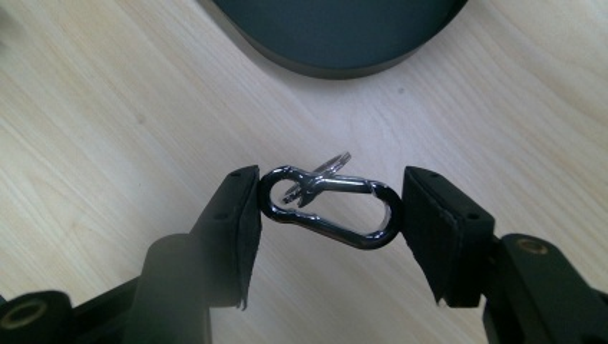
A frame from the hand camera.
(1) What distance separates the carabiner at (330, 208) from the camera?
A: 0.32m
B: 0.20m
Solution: B
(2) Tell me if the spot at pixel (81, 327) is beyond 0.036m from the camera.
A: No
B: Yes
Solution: B
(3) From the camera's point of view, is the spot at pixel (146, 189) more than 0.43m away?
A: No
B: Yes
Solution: A
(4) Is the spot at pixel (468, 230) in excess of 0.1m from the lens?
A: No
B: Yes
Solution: A
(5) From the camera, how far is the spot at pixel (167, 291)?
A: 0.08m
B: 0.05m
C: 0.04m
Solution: B
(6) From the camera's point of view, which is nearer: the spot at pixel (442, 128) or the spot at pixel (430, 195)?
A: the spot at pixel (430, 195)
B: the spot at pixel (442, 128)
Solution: A
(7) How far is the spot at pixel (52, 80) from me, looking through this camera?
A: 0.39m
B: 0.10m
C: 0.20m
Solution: C
